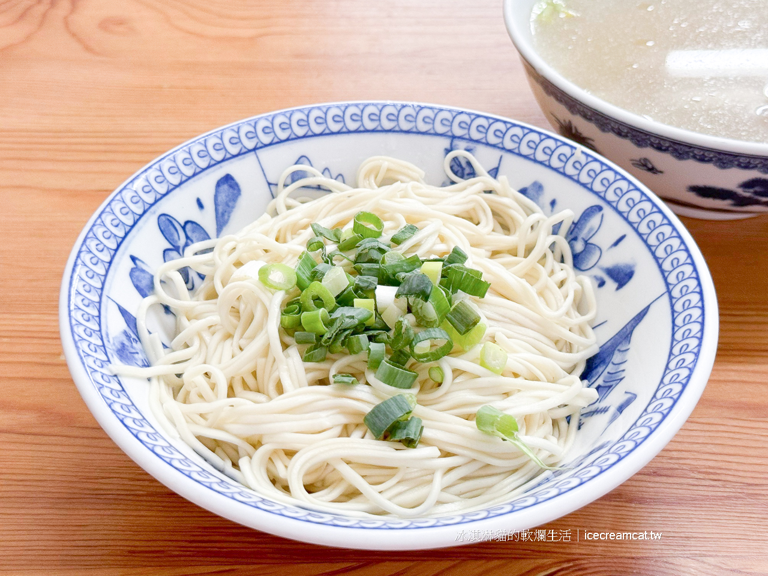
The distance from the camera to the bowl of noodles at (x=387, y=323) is twenty-eight centimetres.
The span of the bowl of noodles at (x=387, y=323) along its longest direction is twenty centimetres.
